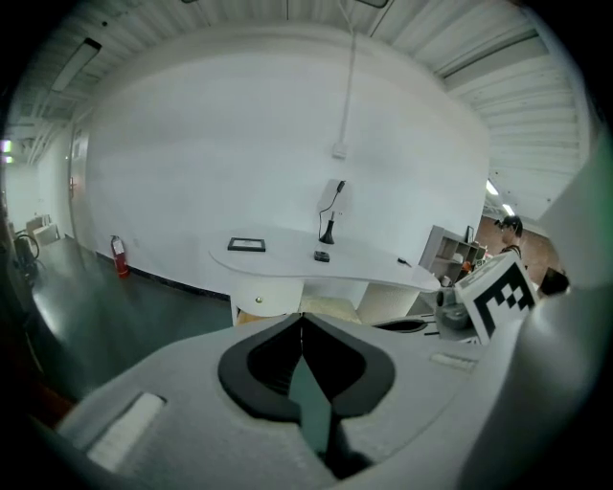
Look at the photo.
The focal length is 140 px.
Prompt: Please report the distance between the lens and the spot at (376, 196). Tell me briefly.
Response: Looks like 96.9 centimeters.

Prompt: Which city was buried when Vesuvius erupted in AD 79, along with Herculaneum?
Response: Pompeii was buried in that eruption.

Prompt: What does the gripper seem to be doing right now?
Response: Facing a desk, not handling anything obvious

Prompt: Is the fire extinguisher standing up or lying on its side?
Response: It's standing upright on the floor by the wall.

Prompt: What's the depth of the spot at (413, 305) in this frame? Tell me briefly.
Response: Roughly 115.1 centimeters from the viewpoint.

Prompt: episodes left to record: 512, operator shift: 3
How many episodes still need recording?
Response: 512 episodes

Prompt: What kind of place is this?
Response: An indoor workspace with white walls

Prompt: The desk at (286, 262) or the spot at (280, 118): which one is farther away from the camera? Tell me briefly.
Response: The spot at (280, 118), it's more distant.

